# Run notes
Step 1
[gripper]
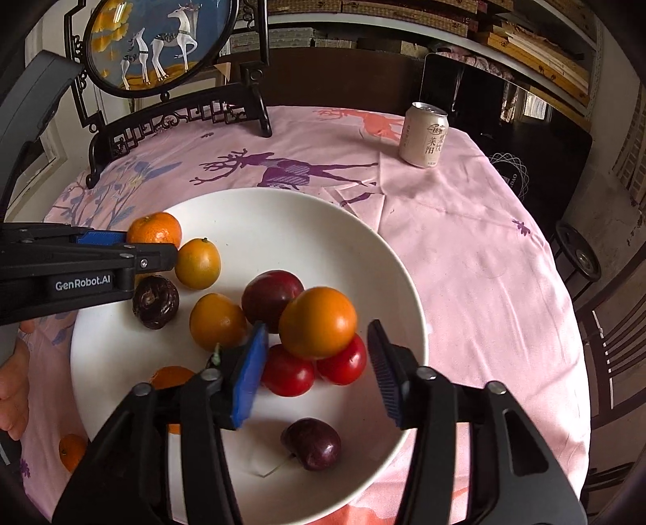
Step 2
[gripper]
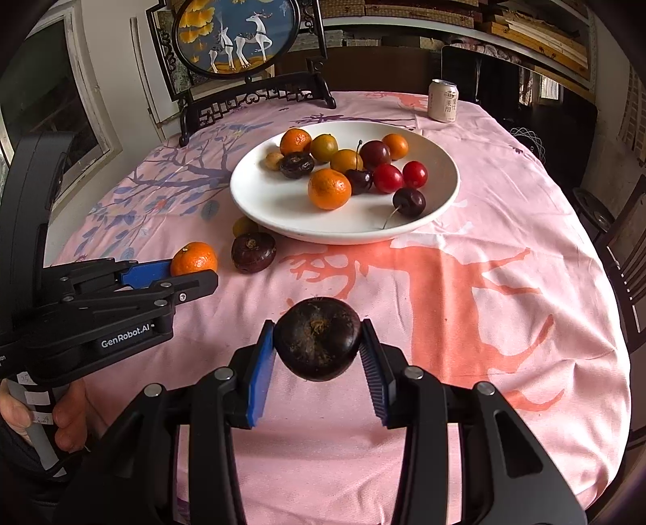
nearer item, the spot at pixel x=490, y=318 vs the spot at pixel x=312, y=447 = spot at pixel x=312, y=447
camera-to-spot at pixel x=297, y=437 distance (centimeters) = 12.2
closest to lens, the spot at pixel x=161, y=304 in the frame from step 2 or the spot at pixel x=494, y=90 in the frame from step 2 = spot at pixel x=161, y=304 in the frame from step 2
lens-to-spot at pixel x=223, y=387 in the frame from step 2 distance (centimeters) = 6.9
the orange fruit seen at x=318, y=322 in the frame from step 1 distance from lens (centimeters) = 10.4
